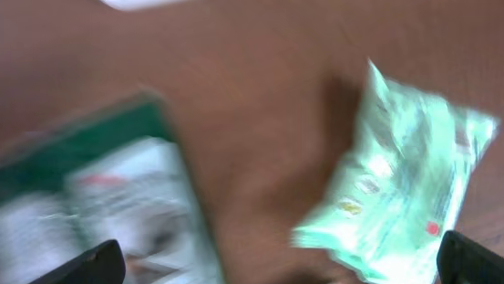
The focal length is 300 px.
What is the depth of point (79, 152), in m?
0.21
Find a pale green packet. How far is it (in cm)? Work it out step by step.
Location: (387, 210)
Endpoints: (357, 273), (436, 95)
Size in pixels = √((436 - 357)² + (273 - 95)²) = 195 px
True size ≈ 11.2 cm
Depth = focal length · true size / size in pixels = 300 · 11.2 / 195 = 17.2 cm
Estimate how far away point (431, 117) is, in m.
0.17
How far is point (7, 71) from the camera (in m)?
0.24
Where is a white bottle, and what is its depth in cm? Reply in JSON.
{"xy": [140, 0], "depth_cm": 24.1}
